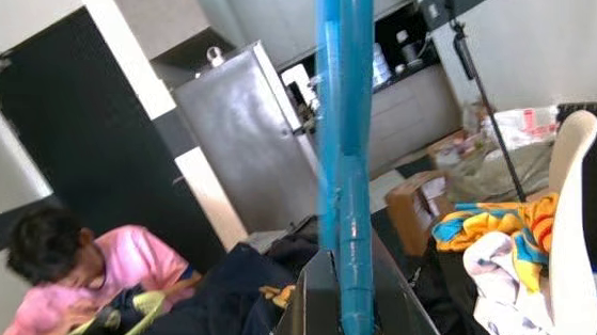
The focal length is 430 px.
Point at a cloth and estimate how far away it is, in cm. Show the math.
Pixel: (513, 312)
Edge pixels: (479, 322), (542, 293)
Size in pixels = √((542 - 479)² + (322 - 293)²) = 69 px
Real size ≈ 10.8 cm
Distance from the camera = focal length · real size / size in pixels = 430 · 10.8 / 69 = 67.3 cm
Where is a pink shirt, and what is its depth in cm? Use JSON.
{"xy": [45, 309], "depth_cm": 119.1}
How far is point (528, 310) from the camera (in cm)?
66.4
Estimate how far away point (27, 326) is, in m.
1.185
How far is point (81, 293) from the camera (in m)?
1.227
